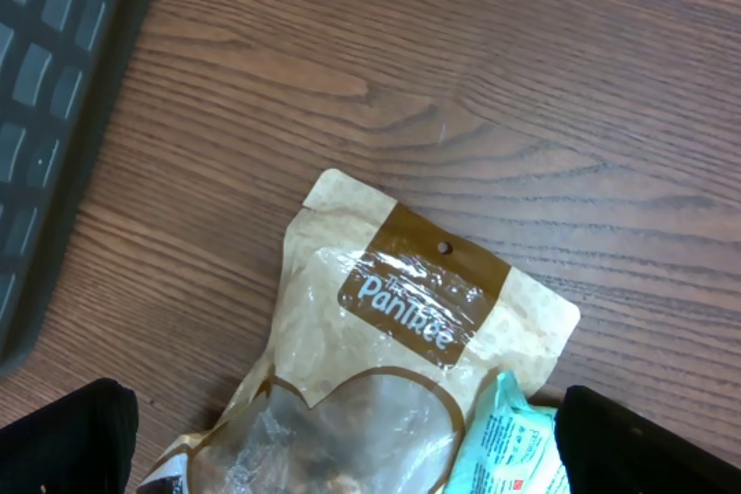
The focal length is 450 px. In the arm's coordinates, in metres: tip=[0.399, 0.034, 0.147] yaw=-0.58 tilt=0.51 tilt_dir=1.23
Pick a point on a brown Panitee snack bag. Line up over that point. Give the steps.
Brown Panitee snack bag: at (409, 316)
Where the gripper would land: (373, 326)
Gap right in the image: about 0.018 m
Gap up in the image: about 0.006 m
Image right, in the arm's axes = (cos(yaw), sin(yaw)) = (cos(-0.58), sin(-0.58)) = (0.836, -0.548)
Image up, in the arm's axes = (-sin(yaw), cos(yaw)) = (0.548, 0.836)
Move = gap right * image right + gap up * image up = 0.018 * (0.836, -0.548) + 0.006 * (0.548, 0.836) = (0.018, -0.005) m
New position = tip + move = (0.399, 0.034) + (0.018, -0.005) = (0.417, 0.029) m
Length of the move = sqrt(0.018^2 + (-0.005)^2) = 0.019 m
Lined up already (within 0.02 m)? 0.019 < 0.02, so yes
